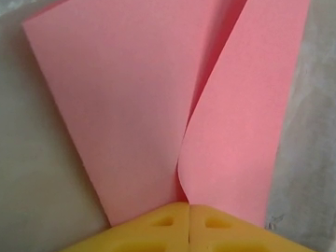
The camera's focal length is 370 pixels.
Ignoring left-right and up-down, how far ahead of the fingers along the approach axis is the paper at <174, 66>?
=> 0.6 cm.
